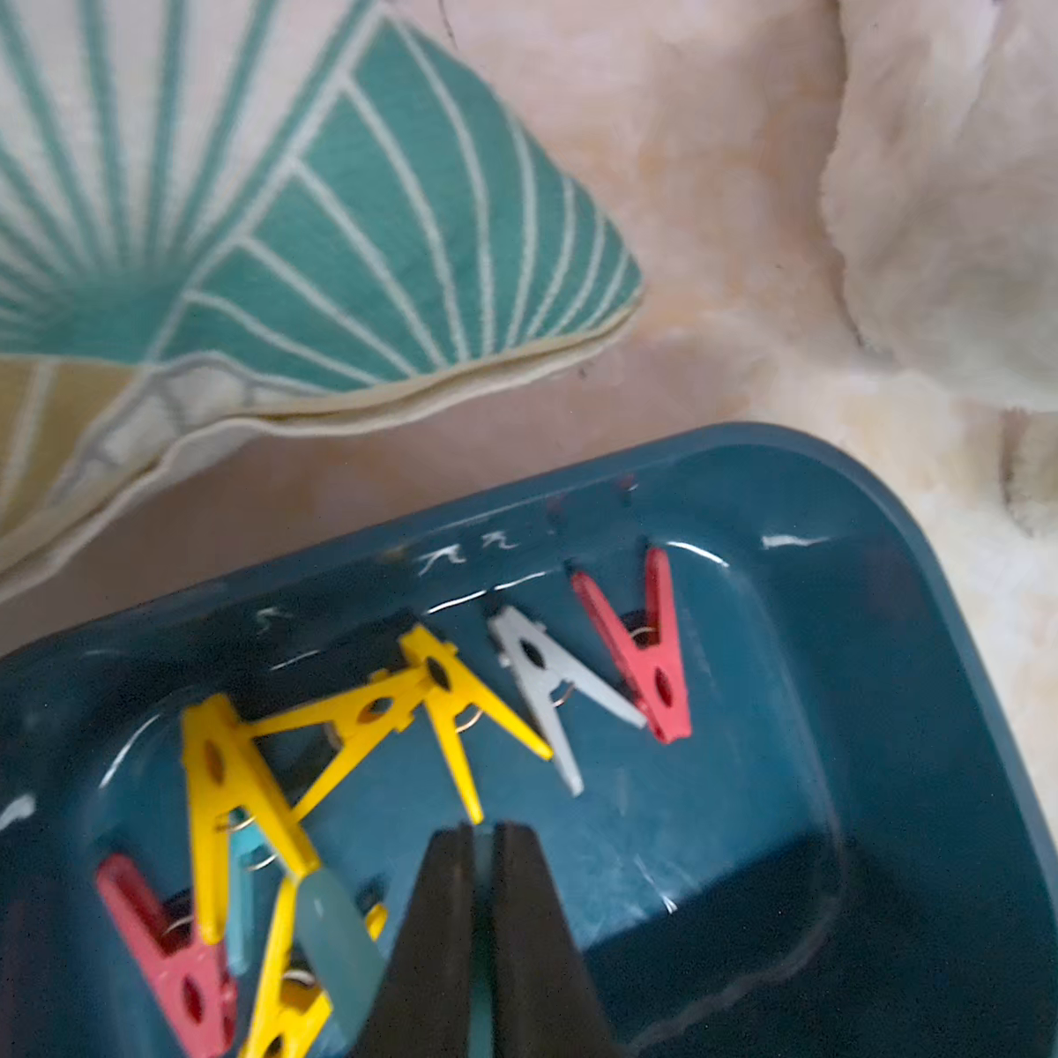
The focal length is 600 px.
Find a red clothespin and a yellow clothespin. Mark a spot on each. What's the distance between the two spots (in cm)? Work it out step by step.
Red clothespin: pixel (183, 967), depth ≈ 16.0 cm
Yellow clothespin: pixel (231, 780), depth ≈ 15.8 cm
Offset across the image ≈ 5.0 cm
Depth offset = 16.0 - 15.8 = 0.2 cm
Distance = sqrt(offset across the image^2 + depth offset^2) = sqrt(5.0^2 + 0.2^2) = 5.0 cm
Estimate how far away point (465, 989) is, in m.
0.063
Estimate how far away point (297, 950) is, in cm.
16.7
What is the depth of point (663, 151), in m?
0.238
